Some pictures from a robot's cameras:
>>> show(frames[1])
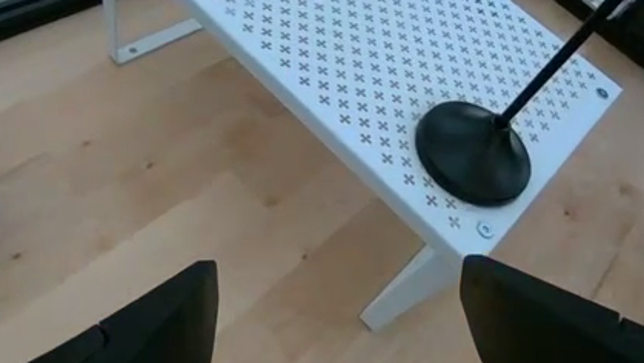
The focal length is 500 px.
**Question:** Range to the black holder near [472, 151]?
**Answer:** about 27.1 centimetres

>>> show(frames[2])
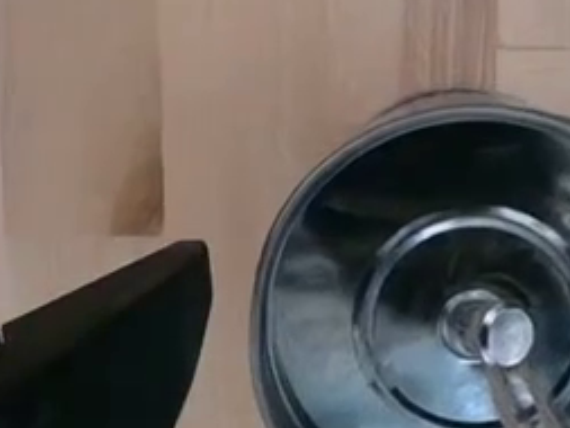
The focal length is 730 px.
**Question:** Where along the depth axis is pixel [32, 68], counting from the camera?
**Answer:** about 21.3 centimetres

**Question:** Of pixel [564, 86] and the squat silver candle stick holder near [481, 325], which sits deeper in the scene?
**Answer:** pixel [564, 86]

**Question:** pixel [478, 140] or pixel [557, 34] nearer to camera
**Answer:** pixel [478, 140]

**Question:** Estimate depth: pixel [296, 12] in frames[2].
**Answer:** about 19.6 centimetres

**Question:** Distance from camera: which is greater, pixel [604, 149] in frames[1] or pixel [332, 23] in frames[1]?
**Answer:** pixel [604, 149] in frames[1]

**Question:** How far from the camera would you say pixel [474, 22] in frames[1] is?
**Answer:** about 36.6 centimetres

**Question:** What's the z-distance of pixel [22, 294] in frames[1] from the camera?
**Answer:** about 30.5 centimetres

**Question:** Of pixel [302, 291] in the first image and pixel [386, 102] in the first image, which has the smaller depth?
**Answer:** pixel [386, 102] in the first image

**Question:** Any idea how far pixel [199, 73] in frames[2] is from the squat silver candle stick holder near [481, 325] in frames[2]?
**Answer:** about 12.2 centimetres

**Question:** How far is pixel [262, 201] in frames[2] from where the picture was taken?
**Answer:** about 20.9 centimetres

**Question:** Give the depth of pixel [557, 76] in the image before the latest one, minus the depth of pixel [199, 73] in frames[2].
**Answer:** 15.6 centimetres

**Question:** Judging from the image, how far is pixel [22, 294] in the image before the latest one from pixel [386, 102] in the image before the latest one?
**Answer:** about 25.9 centimetres

